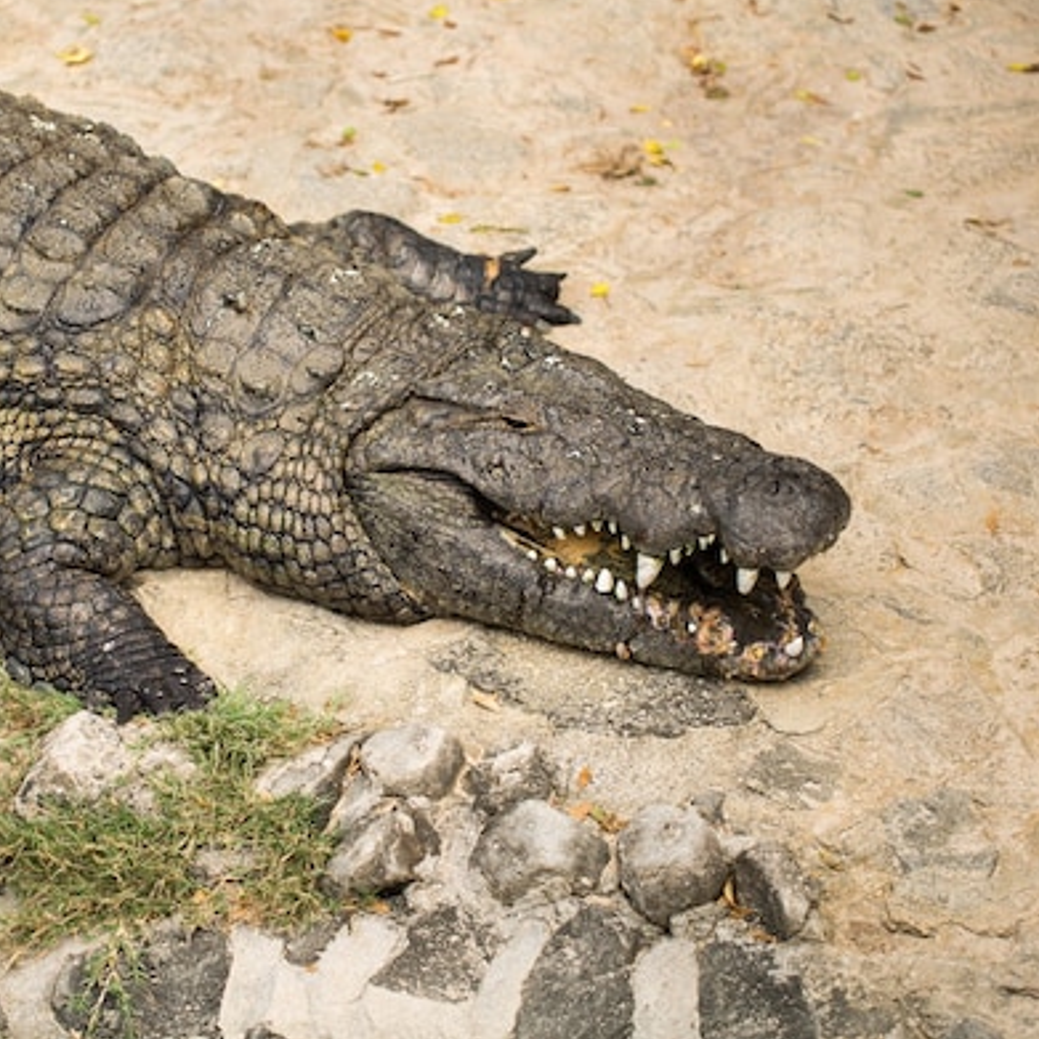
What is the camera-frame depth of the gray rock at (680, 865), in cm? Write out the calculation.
Edge pixels: (664, 805), (664, 926)
True span across the view ≈ 27.8 cm
Span in pixels = 926 − 805 = 121 px
Focal length ≈ 1860 px
Distance = focal length × true span / span in pixels = 1860 × 27.8 / 121 = 427.3 cm
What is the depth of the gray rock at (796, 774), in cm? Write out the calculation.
Edge pixels: (742, 774), (838, 774)
True span across the view ≈ 23.9 cm
Span in pixels = 838 − 742 = 96 px
Distance = focal length × true span / span in pixels = 1860 × 23.9 / 96 = 463.1 cm
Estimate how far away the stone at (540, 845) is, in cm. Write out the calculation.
Edge pixels: (473, 851), (610, 851)
True span across the view ≈ 32.1 cm
Span in pixels = 610 − 473 = 137 px
Distance = focal length × true span / span in pixels = 1860 × 32.1 / 137 = 435.8 cm
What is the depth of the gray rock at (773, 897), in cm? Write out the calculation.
Edge pixels: (734, 855), (805, 927)
True span across the view ≈ 22.9 cm
Span in pixels = √((805 − 734)² + (927 − 855)²) = 101 px
Distance = focal length × true span / span in pixels = 1860 × 22.9 / 101 = 421.7 cm
